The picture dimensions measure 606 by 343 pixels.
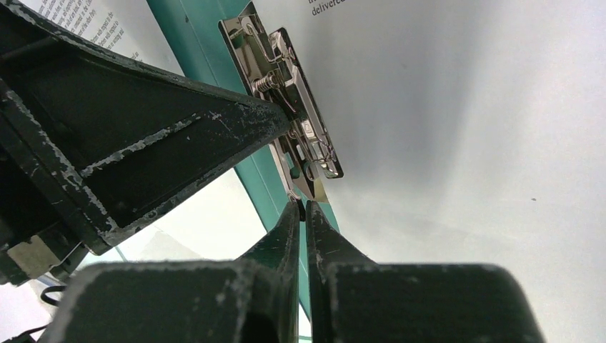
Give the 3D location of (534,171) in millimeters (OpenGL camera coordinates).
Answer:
(81, 1, -107)

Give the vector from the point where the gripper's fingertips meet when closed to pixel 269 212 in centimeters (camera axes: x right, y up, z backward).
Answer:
(-2.1, -0.6, -3.1)

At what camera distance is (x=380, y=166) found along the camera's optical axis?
13.3 centimetres

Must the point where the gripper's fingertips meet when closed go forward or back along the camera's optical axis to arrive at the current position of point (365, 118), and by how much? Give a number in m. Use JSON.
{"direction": "back", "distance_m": 0.023}

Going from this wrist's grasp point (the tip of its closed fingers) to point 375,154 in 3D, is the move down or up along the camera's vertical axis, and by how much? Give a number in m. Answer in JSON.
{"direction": "up", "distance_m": 0.025}

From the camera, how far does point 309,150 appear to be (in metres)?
0.144

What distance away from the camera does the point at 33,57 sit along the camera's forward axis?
0.094 m

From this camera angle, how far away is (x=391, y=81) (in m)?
0.115

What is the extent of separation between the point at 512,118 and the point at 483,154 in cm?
1.5

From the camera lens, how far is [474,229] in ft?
0.414

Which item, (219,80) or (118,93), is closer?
(118,93)

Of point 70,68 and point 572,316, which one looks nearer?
point 70,68

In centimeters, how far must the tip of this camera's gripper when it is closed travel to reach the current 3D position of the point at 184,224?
12.1

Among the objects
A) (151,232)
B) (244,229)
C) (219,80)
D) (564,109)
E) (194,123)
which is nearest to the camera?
(564,109)

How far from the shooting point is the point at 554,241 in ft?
0.373

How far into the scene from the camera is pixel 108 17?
0.167m

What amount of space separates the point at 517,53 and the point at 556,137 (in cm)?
3.1

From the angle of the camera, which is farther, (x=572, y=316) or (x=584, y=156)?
(x=572, y=316)

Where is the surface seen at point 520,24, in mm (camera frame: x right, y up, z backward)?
(64, 44, -91)

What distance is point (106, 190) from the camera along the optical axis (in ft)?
0.338

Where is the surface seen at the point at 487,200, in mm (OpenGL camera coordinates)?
(71, -11, -119)

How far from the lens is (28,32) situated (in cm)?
9.3

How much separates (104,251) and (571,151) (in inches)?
6.08

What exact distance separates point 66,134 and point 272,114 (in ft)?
0.244

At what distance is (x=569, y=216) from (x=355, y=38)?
0.327 feet

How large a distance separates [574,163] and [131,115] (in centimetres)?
15.3

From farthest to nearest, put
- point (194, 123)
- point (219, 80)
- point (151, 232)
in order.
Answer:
point (151, 232) → point (219, 80) → point (194, 123)
